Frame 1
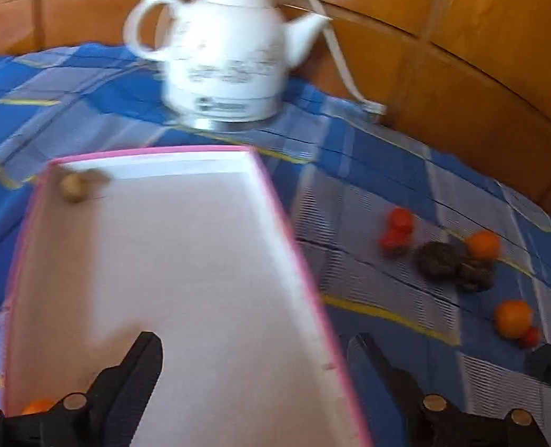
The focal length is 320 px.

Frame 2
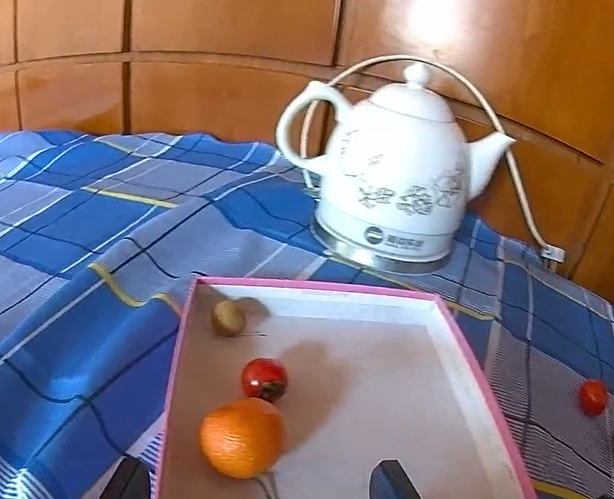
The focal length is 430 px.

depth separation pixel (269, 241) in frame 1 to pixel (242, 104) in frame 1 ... 97 millimeters
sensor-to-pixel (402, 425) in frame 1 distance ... 63 millimeters
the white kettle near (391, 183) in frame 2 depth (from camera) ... 373 millimeters
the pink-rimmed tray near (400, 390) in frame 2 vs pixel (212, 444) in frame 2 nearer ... Pixel (212, 444) in frame 2
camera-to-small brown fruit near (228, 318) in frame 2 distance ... 276 millimeters
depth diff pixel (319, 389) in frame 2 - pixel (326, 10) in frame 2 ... -273 millimeters
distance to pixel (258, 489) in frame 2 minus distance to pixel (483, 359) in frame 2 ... -122 millimeters
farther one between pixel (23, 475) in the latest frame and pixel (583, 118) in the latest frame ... Pixel (583, 118) in the latest frame
